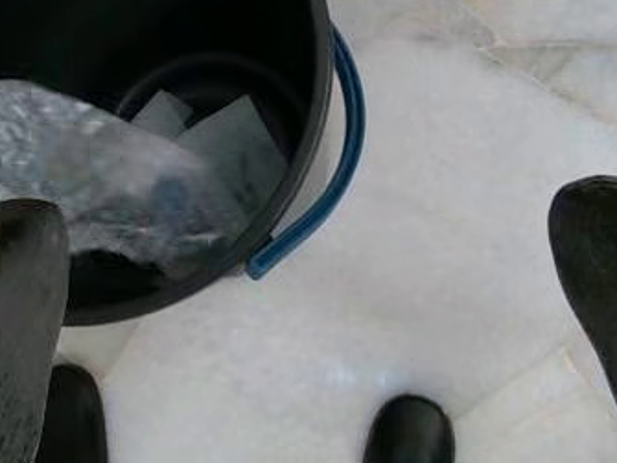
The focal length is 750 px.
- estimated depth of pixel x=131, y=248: 52 centimeters
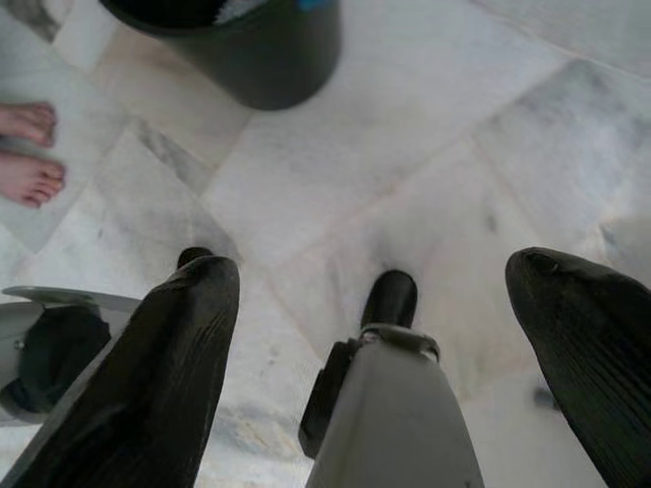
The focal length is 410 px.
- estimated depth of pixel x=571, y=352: 8 centimeters
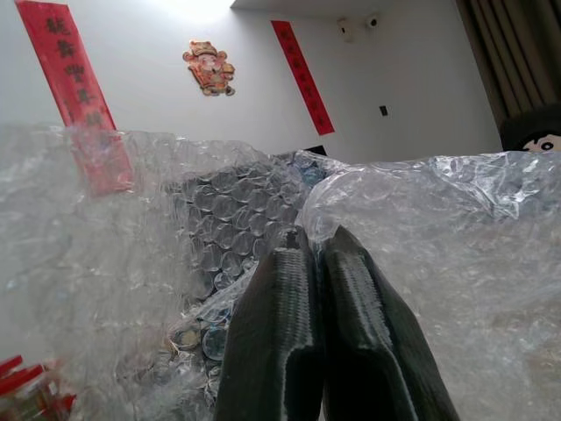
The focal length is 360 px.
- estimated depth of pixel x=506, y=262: 12 centimeters
